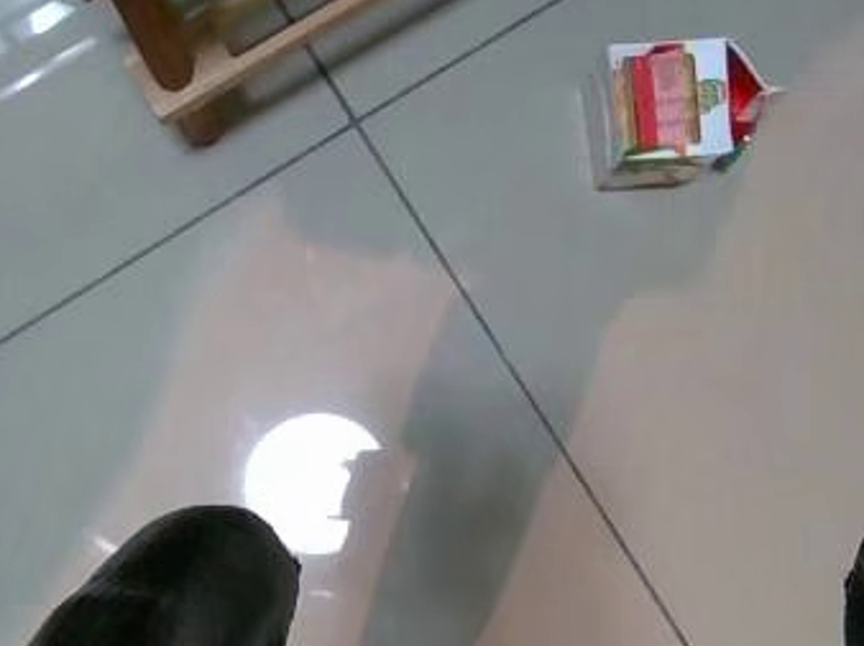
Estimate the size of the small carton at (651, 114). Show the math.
True size ≈ 10.7 cm
Opposite edges: (589, 118), (762, 107)
Apparent size = √((762 − 589)² + (118 − 107)²) = 173 px
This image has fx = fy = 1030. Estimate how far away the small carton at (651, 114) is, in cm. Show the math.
Distance = focal length × true size ÷ apparent size = 1030 × 10.7 ÷ 173 = 63.7 cm
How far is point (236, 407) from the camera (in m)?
0.658
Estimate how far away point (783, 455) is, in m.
0.688
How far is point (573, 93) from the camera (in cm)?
67.2
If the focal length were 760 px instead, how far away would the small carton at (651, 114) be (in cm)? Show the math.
Distance = focal length × true size ÷ apparent size = 760 × 10.7 ÷ 173 = 47.0 cm
